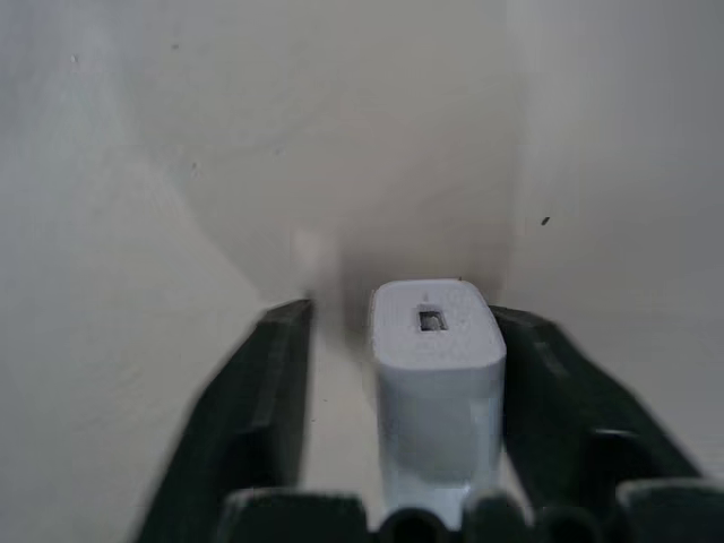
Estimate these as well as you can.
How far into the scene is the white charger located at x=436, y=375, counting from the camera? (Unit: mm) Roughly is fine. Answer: 77 millimeters
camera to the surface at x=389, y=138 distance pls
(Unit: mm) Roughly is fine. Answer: 94 millimeters
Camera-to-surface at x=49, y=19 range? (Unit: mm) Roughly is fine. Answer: 89 millimeters
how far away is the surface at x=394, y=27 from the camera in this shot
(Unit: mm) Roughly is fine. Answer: 87 millimeters
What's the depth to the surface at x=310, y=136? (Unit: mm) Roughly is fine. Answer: 95 millimeters
